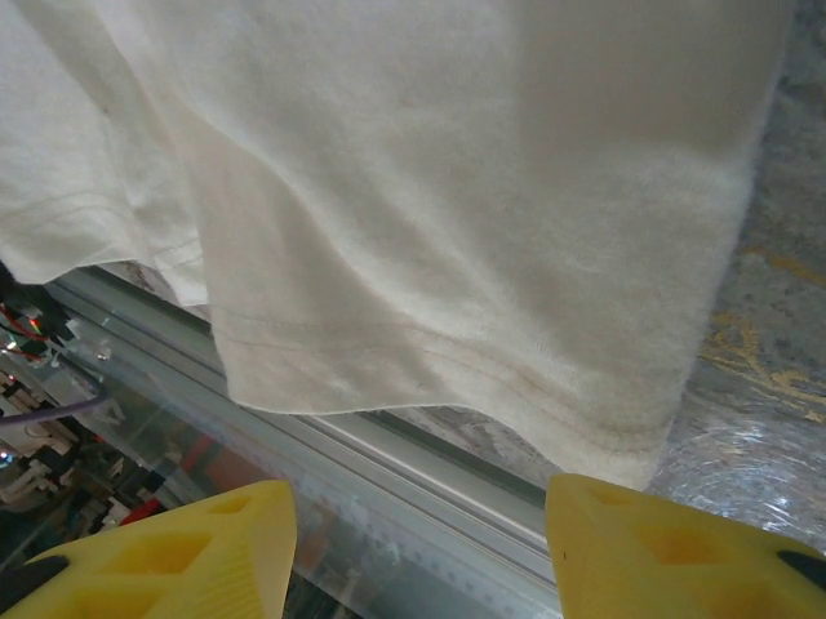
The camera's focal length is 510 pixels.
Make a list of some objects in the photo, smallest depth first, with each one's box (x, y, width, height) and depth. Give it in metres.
1. white cloth garment: [8, 0, 783, 486]; 0.087 m
2. clear plastic wrap: [648, 396, 178, 156]; 0.099 m
3. white cloth garment: [0, 0, 206, 304]; 0.160 m

